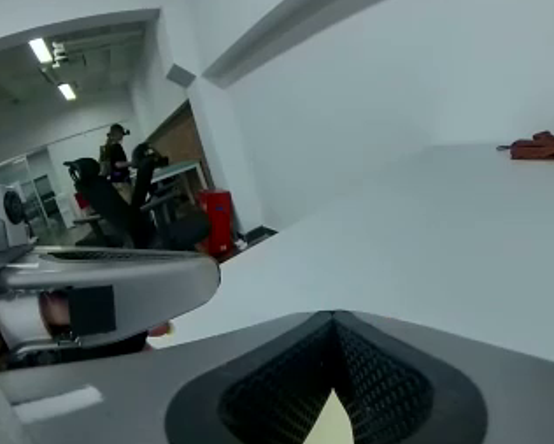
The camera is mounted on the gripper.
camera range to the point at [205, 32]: 149.0cm
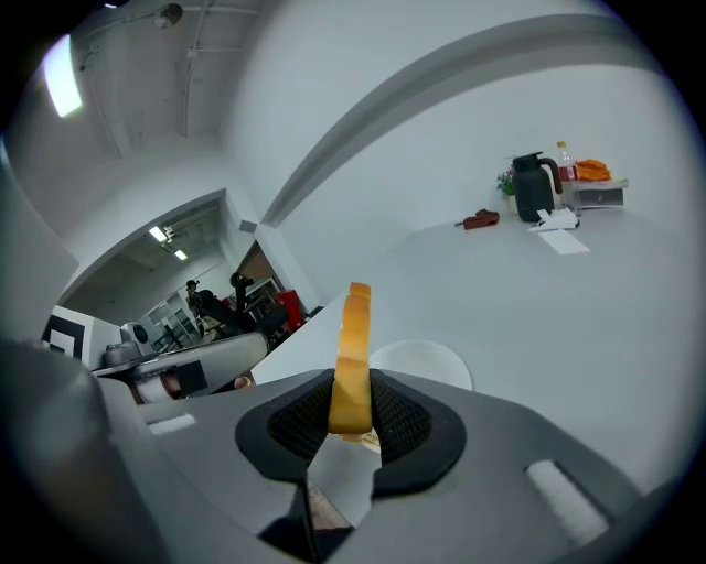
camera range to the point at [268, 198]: 136.5cm
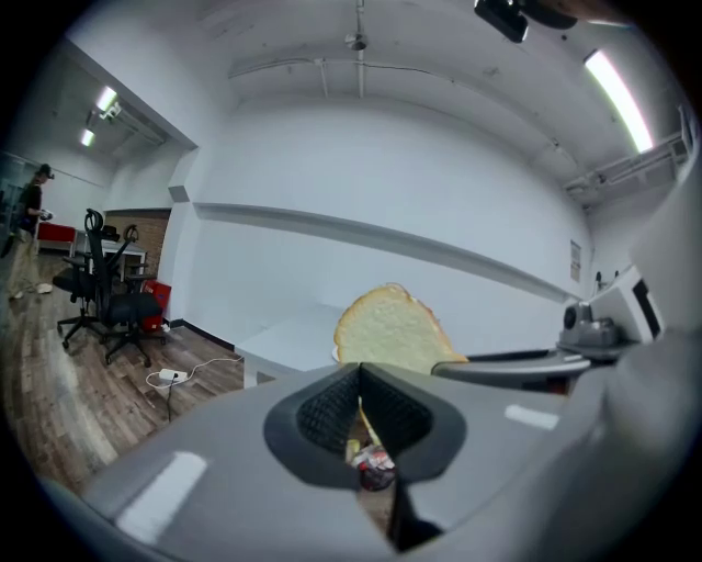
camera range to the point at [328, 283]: 135.5cm
